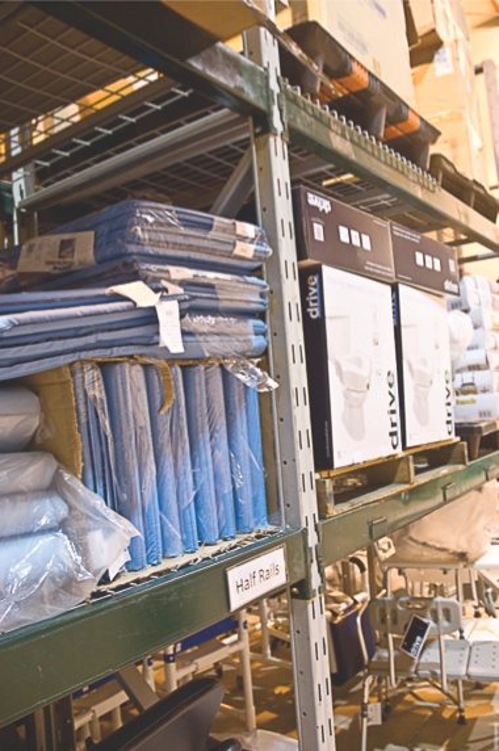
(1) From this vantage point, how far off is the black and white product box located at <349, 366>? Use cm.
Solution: I'd say 270.9 cm.
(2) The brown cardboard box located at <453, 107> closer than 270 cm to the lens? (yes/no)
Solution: No
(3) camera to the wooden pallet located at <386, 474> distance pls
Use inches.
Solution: 120.1 in, roughly.
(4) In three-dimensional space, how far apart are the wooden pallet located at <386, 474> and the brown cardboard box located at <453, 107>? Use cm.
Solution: roughly 170.2 cm
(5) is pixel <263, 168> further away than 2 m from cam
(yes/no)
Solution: Yes
